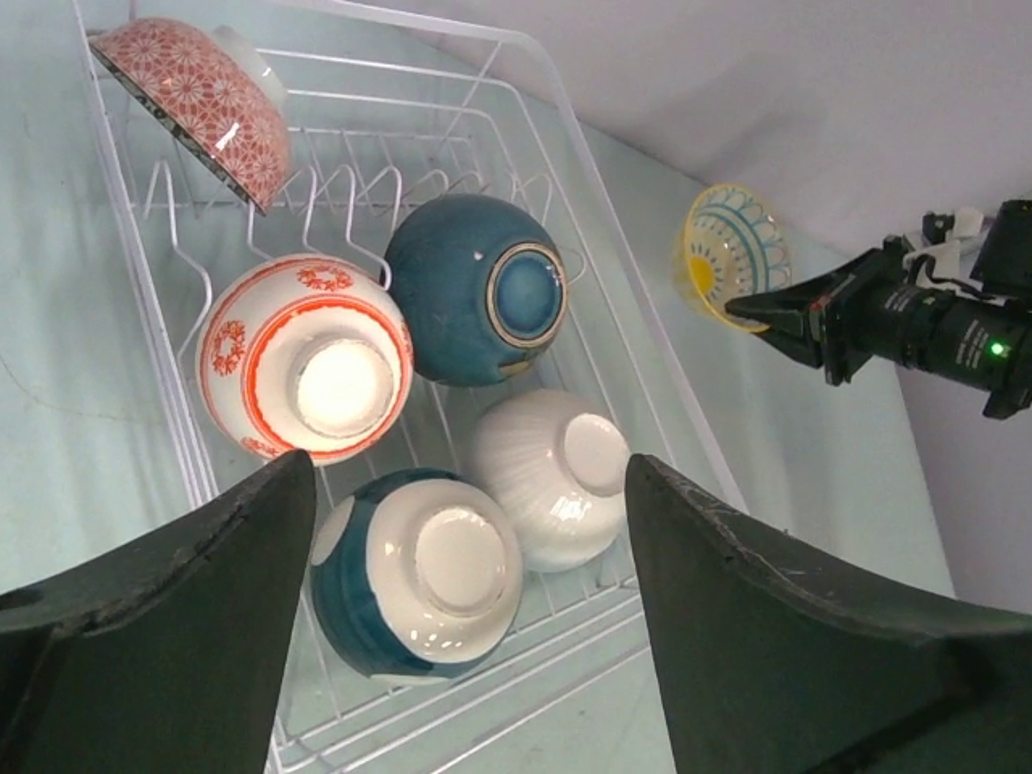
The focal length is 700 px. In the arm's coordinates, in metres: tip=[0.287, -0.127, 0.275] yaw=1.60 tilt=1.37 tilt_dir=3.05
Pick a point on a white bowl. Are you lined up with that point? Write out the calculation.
White bowl: at (545, 450)
Spot straight below the gripper: (211, 623)
Error right in the image: about 0.156 m
Error up in the image: about 0.096 m
Image right, in the arm's axes = (cos(yaw), sin(yaw)) = (cos(1.60), sin(1.60)) = (-0.029, 1.000)
Image up, in the arm's axes = (-sin(yaw), cos(yaw)) = (-1.000, -0.029)
Move = error right * image right + error up * image up = 0.156 * (-0.029, 1.000) + 0.096 * (-1.000, -0.029) = (-0.101, 0.153) m
Goal = tip + move = (0.287, -0.127) + (-0.101, 0.153) = (0.186, 0.026) m
Length of the move = sqrt((-0.101)^2 + 0.153^2) = 0.183 m
Lined up (within 0.02 m)? 0.183 >= 0.02, so no
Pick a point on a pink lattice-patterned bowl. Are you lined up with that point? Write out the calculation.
Pink lattice-patterned bowl: at (184, 68)
Spot straight below the gripper: (211, 623)
Error right in the image: about -0.074 m
Error up in the image: about 0.225 m
Image right, in the arm's axes = (cos(yaw), sin(yaw)) = (cos(1.60), sin(1.60)) = (-0.029, 1.000)
Image up, in the arm's axes = (-sin(yaw), cos(yaw)) = (-1.000, -0.029)
Move = error right * image right + error up * image up = -0.074 * (-0.029, 1.000) + 0.225 * (-1.000, -0.029) = (-0.223, -0.081) m
Goal = tip + move = (0.287, -0.127) + (-0.223, -0.081) = (0.064, -0.208) m
Length of the move = sqrt((-0.223)^2 + (-0.081)^2) = 0.237 m
Lined up (within 0.02 m)? 0.237 >= 0.02, so no
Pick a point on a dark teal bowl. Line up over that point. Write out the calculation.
Dark teal bowl: at (479, 281)
Spot straight below the gripper: (211, 623)
Error right in the image: about 0.092 m
Error up in the image: about 0.172 m
Image right, in the arm's axes = (cos(yaw), sin(yaw)) = (cos(1.60), sin(1.60)) = (-0.029, 1.000)
Image up, in the arm's axes = (-sin(yaw), cos(yaw)) = (-1.000, -0.029)
Move = error right * image right + error up * image up = 0.092 * (-0.029, 1.000) + 0.172 * (-1.000, -0.029) = (-0.175, 0.087) m
Goal = tip + move = (0.287, -0.127) + (-0.175, 0.087) = (0.112, -0.040) m
Length of the move = sqrt((-0.175)^2 + 0.087^2) = 0.195 m
Lined up before the move (within 0.02 m)? 0.195 >= 0.02, so no
